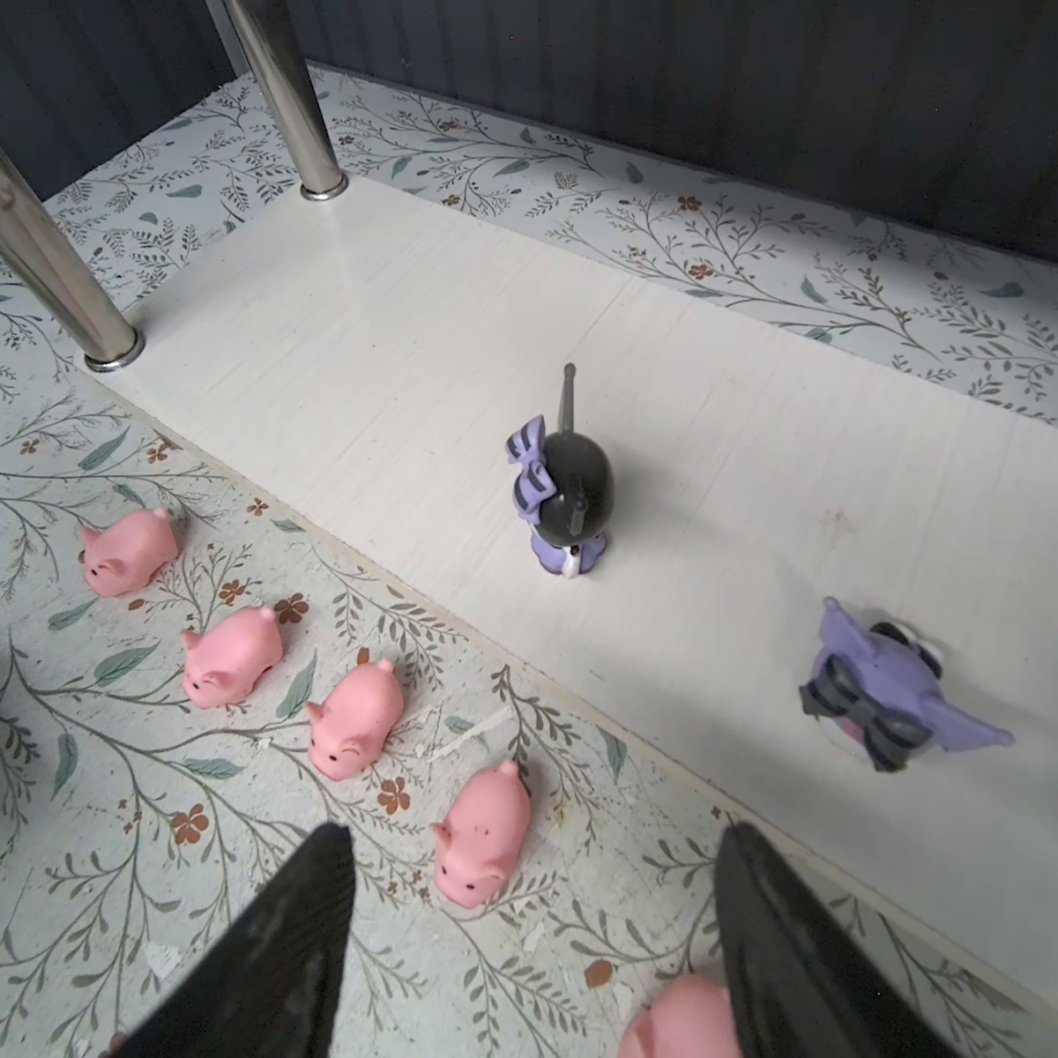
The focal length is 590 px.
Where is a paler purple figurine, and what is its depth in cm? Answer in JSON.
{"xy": [886, 677], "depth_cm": 16.5}
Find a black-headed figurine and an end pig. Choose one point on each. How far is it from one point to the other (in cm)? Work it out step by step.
Black-headed figurine: at (569, 495), depth ≈ 18.6 cm
End pig: at (683, 1017), depth ≈ 19.2 cm
Offset across the image ≈ 16.3 cm
Depth offset = 19.2 − 18.6 = 0.6 cm
Distance = √(offset across the image² + depth offset²) = √(16.3² + 0.6²) = 16.3 cm
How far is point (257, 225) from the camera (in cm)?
36.5
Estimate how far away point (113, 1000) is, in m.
0.225
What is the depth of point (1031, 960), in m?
0.161
